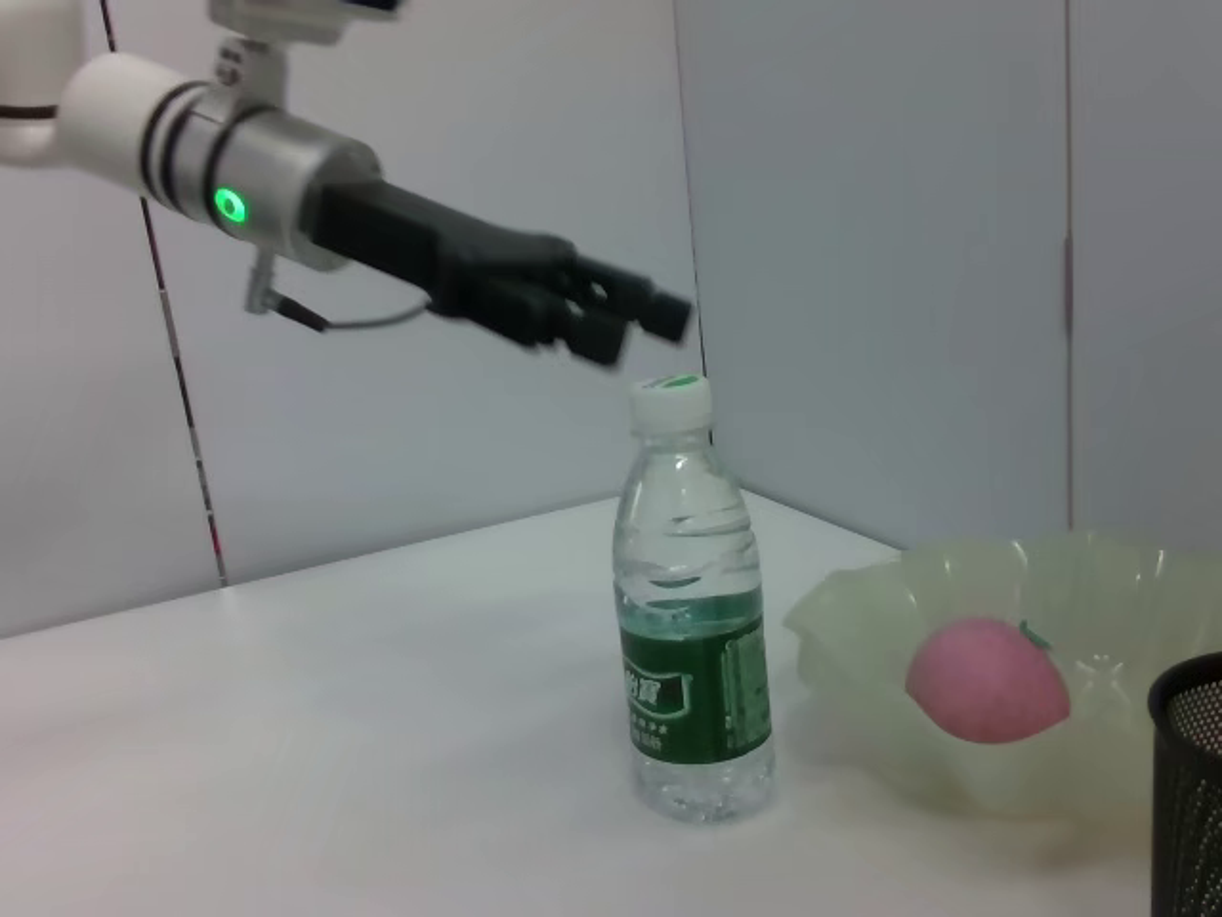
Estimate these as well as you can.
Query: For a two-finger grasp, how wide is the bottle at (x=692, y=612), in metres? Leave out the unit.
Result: 0.058
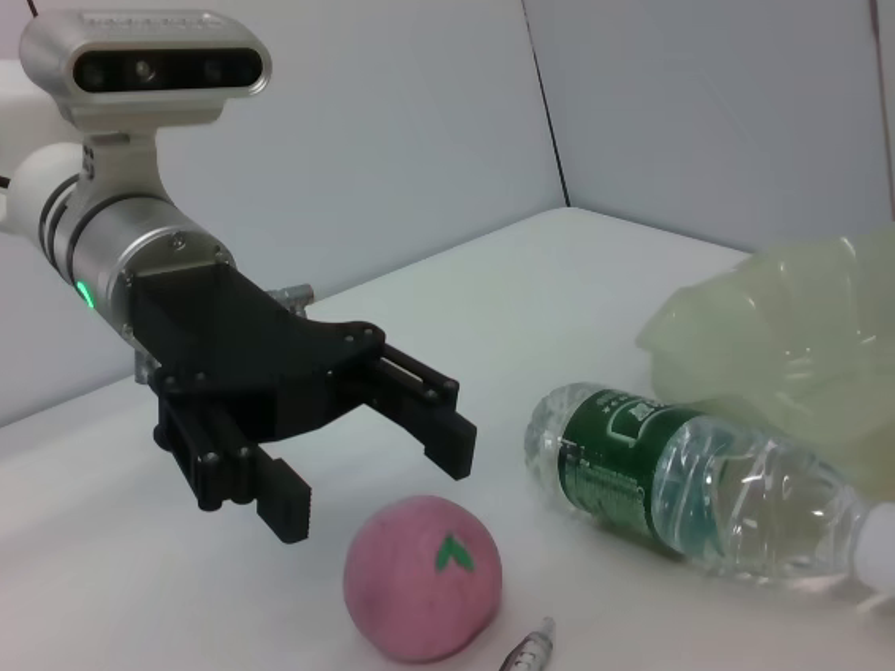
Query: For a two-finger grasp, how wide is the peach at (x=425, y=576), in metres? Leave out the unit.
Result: 0.067
